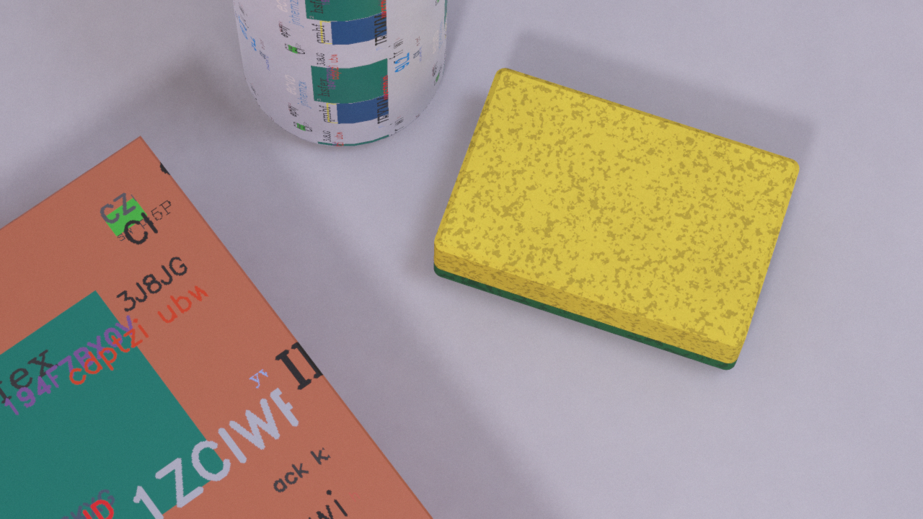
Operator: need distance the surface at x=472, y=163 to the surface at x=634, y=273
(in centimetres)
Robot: Around 6.1 cm, point to point.
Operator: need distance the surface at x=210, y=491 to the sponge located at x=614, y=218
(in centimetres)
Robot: Around 15.5 cm, point to point.
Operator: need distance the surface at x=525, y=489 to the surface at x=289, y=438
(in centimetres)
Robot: Around 8.9 cm, point to point.
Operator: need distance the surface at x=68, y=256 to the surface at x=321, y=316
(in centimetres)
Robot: Around 9.1 cm, point to point.
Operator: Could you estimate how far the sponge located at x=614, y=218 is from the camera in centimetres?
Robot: The sponge located at x=614, y=218 sits about 78.5 cm away.
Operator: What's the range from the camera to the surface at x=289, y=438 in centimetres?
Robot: Maybe 73.0 cm.
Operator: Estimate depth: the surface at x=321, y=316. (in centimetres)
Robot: I'd say 80.1 cm.
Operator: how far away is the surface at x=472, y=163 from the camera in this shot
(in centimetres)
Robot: It's 79.1 cm away.
